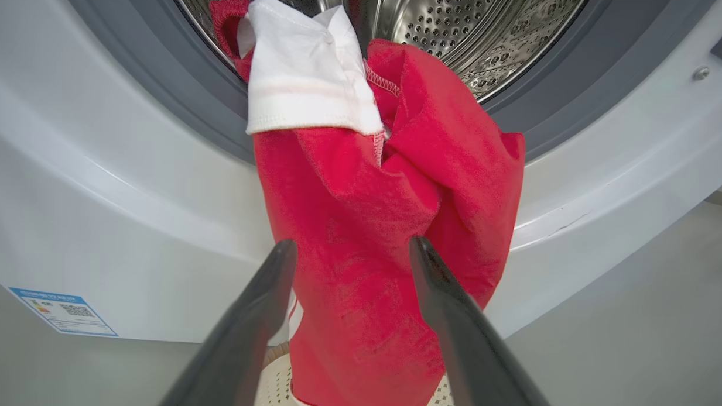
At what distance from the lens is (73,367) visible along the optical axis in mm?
325

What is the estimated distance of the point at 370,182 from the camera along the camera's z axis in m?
0.126

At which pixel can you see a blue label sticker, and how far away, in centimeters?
(63, 309), 28.3 centimeters

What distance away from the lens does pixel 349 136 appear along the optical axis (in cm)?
13.5

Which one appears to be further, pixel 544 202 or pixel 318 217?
pixel 544 202

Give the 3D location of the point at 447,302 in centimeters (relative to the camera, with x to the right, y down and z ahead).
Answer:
(2.2, 2.5, 7.3)

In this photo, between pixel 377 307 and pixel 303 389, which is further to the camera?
pixel 303 389

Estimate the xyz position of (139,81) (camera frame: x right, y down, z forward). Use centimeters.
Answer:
(-11.4, -6.3, 14.2)

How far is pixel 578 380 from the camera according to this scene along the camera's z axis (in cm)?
47.7

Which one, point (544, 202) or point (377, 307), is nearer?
point (377, 307)

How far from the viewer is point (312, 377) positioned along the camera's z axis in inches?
8.86

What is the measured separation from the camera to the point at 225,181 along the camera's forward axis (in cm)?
19.6

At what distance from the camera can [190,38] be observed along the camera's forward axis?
0.175 meters

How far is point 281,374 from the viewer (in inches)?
12.24

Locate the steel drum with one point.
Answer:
(485,26)

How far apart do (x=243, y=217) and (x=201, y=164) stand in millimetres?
53

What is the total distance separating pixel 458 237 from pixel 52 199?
0.818 ft

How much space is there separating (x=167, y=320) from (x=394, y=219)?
314 mm

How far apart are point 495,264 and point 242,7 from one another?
235 mm
